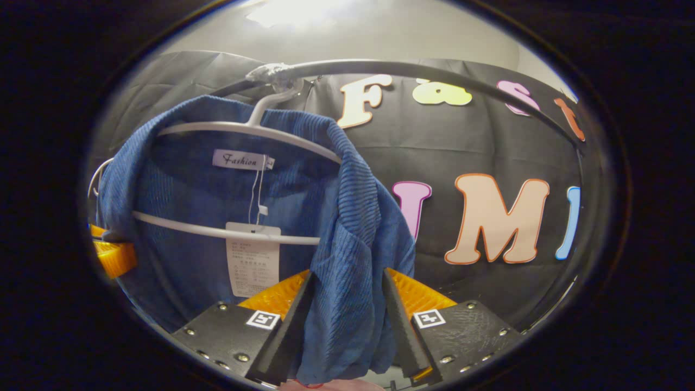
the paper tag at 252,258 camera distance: 12.1 cm
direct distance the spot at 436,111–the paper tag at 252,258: 69.6 cm
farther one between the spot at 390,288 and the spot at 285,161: the spot at 285,161
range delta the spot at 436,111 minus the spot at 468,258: 10.0 cm
